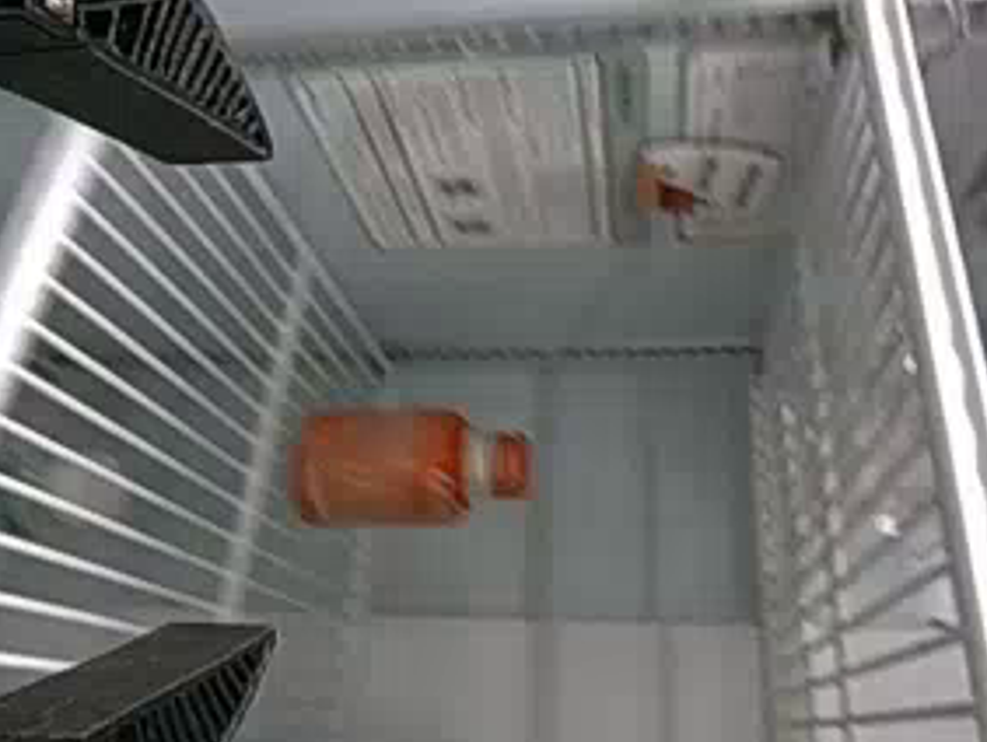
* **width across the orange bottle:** 6.1 cm
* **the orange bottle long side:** 12.5 cm
